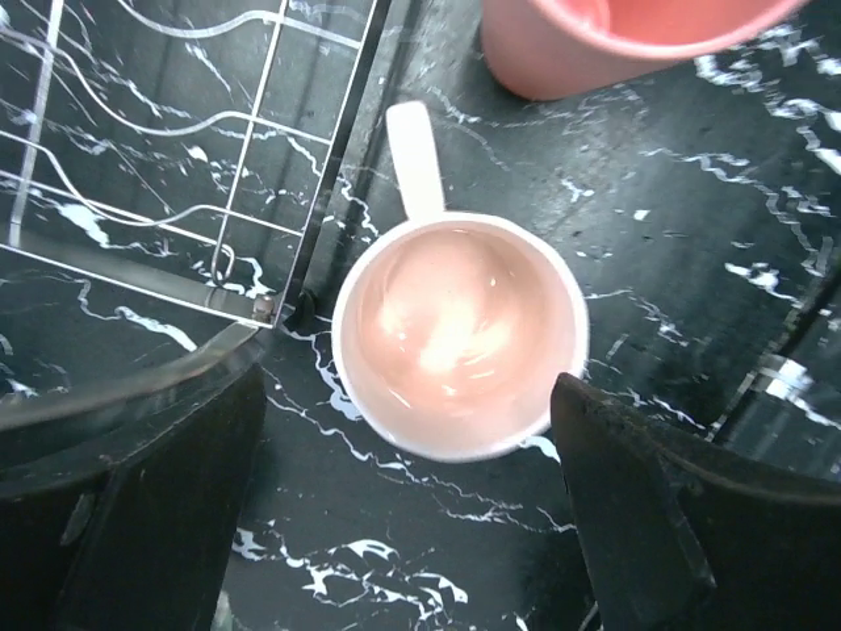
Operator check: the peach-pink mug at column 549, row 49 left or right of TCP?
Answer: From the hand's current position, the peach-pink mug at column 549, row 49 is to the right.
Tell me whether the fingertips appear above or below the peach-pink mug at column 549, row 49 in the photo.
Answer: The fingertips appear below the peach-pink mug at column 549, row 49 in the photo.
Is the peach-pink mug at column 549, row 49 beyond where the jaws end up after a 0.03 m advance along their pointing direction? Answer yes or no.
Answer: yes
